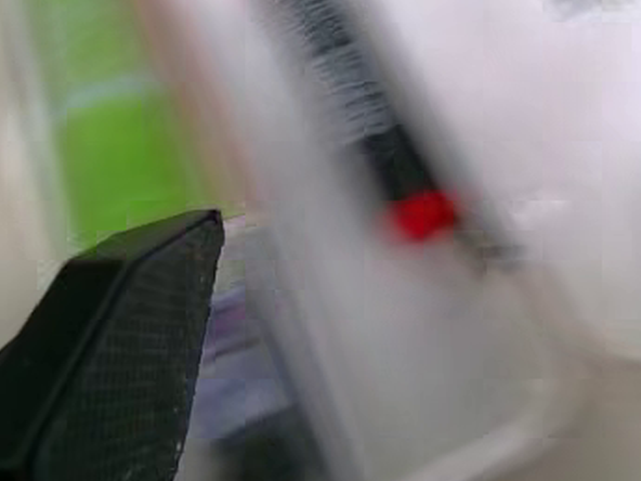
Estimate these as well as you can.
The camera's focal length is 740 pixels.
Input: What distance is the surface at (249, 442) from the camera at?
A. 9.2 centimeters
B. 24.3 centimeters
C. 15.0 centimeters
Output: C
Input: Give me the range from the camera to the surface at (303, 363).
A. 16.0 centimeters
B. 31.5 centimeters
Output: A
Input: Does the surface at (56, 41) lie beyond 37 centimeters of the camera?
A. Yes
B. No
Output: B
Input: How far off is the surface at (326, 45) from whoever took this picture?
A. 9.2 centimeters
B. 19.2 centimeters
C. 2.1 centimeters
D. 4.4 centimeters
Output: B
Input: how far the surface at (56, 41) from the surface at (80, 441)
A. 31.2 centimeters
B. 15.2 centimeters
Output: B
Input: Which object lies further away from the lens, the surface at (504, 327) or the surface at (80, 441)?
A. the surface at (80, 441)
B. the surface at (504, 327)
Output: B
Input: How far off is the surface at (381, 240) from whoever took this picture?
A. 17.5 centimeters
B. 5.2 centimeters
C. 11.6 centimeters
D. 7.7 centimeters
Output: A
